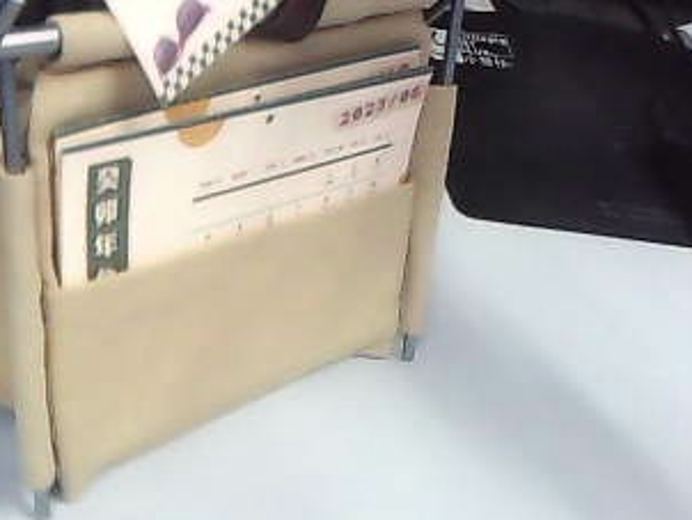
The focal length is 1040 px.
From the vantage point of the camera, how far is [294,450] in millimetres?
397

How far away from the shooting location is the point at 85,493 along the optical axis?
1.137ft

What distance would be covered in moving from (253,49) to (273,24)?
0.055 feet

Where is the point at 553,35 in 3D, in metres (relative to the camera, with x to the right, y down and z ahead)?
(0.137, -0.151, 0.736)

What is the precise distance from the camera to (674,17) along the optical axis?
0.804 metres

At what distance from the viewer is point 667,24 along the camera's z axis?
2.617 ft

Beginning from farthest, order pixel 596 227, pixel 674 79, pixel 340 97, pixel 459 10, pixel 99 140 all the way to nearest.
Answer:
1. pixel 674 79
2. pixel 596 227
3. pixel 459 10
4. pixel 340 97
5. pixel 99 140

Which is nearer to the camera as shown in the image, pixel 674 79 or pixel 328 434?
pixel 328 434

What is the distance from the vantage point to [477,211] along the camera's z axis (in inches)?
21.93

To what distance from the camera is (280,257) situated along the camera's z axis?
0.358 meters

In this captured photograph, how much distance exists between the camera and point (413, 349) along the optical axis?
1.498ft

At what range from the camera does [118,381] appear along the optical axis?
0.318 m

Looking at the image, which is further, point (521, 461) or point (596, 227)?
point (596, 227)

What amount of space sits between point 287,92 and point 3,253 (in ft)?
0.344

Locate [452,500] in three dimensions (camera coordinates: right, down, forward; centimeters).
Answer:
(4.1, 9.4, 40.8)

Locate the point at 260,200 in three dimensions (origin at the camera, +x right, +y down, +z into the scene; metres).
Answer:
(-0.028, -0.019, 0.338)

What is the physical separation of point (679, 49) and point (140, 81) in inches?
22.98

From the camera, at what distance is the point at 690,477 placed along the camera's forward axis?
47.1cm

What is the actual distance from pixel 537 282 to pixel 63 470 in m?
0.289

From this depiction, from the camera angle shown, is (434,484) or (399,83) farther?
(434,484)

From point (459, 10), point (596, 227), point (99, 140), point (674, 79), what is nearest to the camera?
point (99, 140)

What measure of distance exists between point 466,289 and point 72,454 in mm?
246

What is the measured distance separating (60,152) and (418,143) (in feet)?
0.543
